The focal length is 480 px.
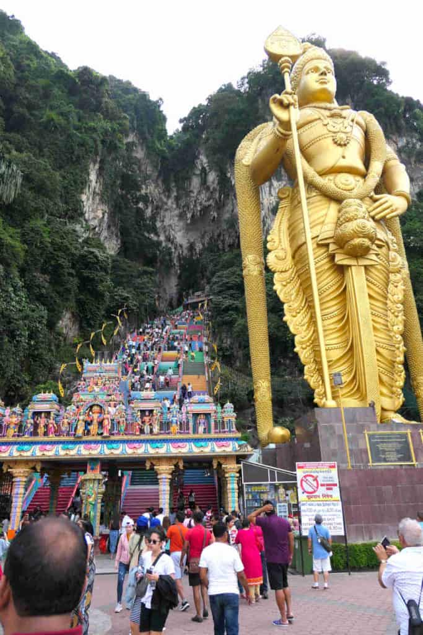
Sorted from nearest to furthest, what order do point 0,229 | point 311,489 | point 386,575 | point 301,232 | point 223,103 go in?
point 386,575
point 311,489
point 301,232
point 0,229
point 223,103

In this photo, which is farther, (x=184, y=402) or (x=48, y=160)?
(x=48, y=160)

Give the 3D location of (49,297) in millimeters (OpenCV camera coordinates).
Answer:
(-8084, -976, 23828)

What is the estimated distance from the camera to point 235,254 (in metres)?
34.0

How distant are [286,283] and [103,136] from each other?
93.4ft

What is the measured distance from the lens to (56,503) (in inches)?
514

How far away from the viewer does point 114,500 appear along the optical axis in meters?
12.8

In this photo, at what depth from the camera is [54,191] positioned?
27.6m

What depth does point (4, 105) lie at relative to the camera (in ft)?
97.2

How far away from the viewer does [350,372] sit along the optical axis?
9.00m

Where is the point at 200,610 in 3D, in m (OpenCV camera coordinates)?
(-0.11, 2.76, 4.50)

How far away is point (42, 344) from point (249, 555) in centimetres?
1897

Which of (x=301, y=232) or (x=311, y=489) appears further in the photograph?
(x=301, y=232)

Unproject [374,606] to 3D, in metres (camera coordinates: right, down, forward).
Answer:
(1.55, 2.74, 4.52)

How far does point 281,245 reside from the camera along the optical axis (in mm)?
10227

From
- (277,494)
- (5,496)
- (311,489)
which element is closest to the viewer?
(311,489)

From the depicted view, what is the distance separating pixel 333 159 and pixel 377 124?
1.69 metres

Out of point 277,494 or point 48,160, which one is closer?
point 277,494

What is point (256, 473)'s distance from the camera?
7996 mm

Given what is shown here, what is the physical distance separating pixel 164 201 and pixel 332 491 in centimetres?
3855

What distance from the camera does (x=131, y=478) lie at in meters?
14.9

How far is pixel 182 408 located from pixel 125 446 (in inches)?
85.8

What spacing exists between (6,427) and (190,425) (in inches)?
179
